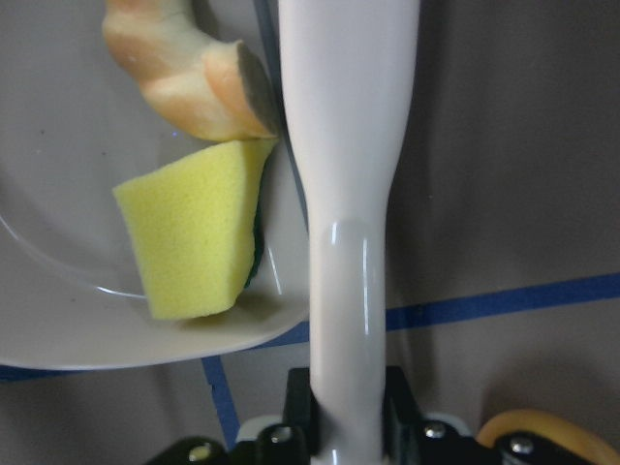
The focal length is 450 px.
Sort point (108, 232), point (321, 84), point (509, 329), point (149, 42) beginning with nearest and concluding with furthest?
point (321, 84)
point (149, 42)
point (509, 329)
point (108, 232)

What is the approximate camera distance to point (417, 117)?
0.562ft

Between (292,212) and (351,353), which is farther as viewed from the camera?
(292,212)

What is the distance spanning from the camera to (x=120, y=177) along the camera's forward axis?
7.64 inches

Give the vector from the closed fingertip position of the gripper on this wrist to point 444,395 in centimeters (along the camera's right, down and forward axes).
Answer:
(4.5, 1.2, 3.4)

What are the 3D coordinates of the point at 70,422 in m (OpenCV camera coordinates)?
(-0.129, 0.101, 0.239)

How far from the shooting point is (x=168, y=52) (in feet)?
0.533

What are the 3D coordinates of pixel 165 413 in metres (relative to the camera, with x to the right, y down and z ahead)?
(-0.073, 0.090, 0.226)

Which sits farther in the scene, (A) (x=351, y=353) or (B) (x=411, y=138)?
(B) (x=411, y=138)

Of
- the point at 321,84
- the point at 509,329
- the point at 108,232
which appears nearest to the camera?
the point at 321,84

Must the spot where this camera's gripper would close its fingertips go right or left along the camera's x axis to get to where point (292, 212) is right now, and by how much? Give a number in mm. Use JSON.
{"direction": "left", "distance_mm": 20}

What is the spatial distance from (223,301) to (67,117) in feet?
0.343

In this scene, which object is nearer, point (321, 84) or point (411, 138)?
point (321, 84)

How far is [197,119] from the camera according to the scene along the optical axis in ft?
0.549

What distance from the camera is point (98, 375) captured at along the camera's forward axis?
0.749ft

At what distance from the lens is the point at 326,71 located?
131 mm

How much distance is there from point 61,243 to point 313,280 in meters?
0.139

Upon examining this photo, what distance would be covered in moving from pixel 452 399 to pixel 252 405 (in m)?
0.092

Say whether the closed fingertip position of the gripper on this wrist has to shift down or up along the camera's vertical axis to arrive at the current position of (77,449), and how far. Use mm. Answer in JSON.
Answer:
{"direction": "down", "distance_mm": 59}

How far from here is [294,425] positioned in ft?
0.381

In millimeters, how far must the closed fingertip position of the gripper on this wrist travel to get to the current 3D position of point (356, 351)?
34

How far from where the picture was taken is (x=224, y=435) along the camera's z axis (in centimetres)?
22.1

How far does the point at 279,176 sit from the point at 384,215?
5.8 cm

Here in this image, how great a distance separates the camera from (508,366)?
0.611ft

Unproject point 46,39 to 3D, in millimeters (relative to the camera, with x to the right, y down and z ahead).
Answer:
(-110, -81, 185)

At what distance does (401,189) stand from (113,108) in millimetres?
123

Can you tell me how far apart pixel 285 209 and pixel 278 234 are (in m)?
0.011
